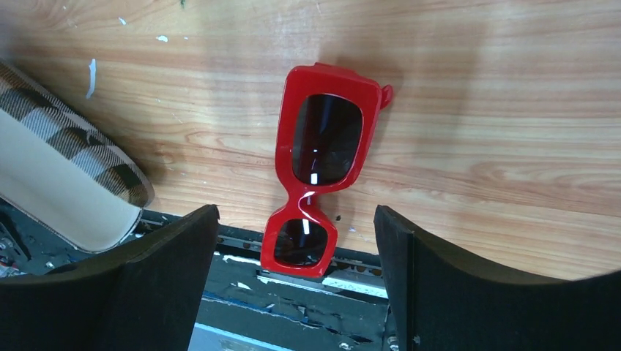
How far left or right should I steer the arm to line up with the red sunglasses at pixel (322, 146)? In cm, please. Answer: 1.3 cm to the right
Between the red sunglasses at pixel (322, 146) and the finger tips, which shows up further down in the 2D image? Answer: the finger tips
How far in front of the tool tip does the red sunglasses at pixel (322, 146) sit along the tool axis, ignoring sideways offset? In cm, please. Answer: about 3.0 cm
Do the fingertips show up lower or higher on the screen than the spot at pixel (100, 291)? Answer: higher
